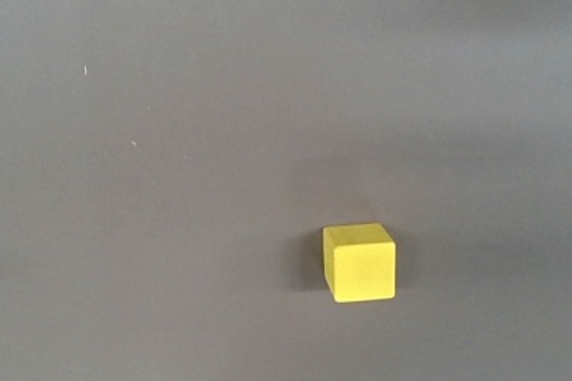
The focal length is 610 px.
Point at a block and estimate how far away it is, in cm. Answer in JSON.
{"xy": [361, 261], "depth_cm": 47.8}
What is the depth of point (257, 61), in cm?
47.1
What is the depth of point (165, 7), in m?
0.46
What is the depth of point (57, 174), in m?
0.50
